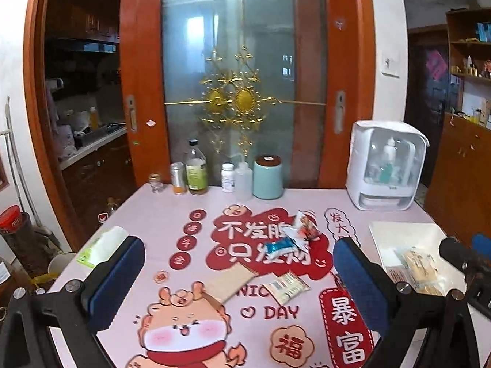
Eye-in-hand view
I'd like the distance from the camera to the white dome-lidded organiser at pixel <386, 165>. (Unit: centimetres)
Around 63.1 centimetres

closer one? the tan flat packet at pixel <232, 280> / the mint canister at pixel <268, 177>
The tan flat packet

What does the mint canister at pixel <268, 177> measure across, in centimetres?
Around 10.2 centimetres

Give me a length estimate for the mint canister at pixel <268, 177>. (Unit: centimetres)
Around 15.8 centimetres

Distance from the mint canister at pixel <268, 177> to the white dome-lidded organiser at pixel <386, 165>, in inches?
Around 16.3 inches

